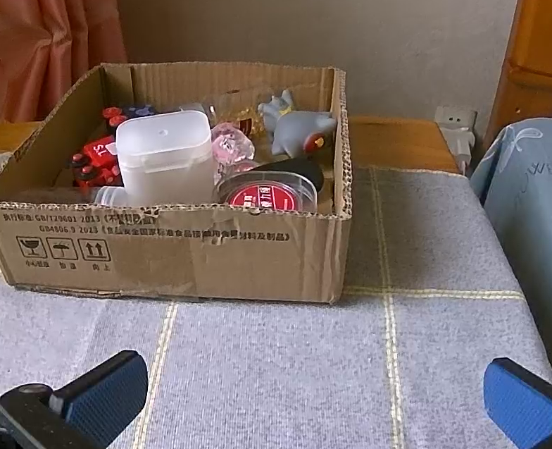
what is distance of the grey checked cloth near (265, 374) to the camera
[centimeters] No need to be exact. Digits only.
31

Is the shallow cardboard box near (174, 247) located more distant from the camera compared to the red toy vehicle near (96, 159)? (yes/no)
no

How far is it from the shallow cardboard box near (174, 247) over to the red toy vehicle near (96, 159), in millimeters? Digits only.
133

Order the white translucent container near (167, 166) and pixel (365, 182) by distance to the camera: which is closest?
white translucent container near (167, 166)

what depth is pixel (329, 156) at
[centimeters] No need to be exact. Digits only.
45

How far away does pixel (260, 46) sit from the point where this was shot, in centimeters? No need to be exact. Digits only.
101

